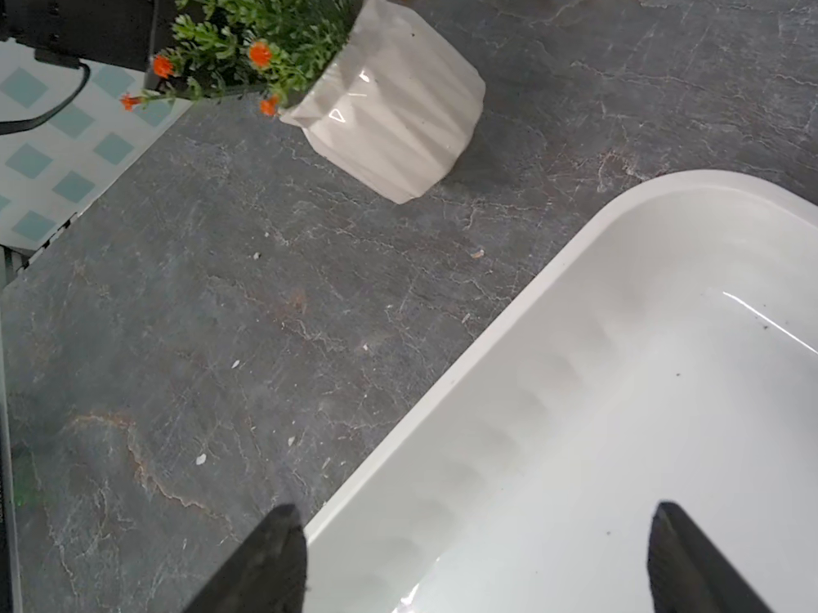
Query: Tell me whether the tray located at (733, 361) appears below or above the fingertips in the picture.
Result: above
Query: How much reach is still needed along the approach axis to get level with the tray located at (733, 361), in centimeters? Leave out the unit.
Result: 13.7
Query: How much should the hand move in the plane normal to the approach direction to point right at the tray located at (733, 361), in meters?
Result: right by 0.113 / down by 0.070
